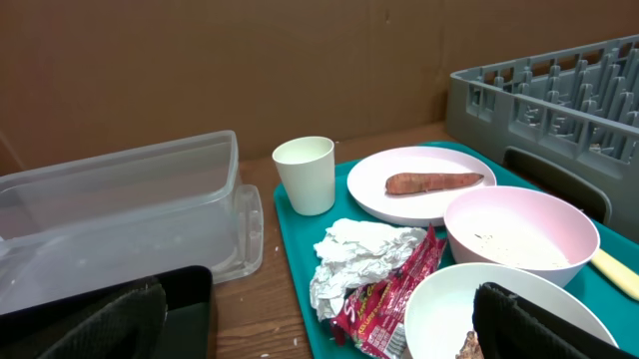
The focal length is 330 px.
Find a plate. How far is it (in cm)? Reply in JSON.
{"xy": [413, 209], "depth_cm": 39.3}
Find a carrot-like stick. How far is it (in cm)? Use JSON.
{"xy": [404, 183], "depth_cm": 40.9}
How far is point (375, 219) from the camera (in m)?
0.389
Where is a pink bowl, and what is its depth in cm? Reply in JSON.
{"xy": [520, 213], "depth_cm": 33.0}
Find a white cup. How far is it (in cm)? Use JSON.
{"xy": [310, 189], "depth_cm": 38.7}
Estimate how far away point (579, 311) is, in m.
0.208
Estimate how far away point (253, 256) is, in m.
0.365
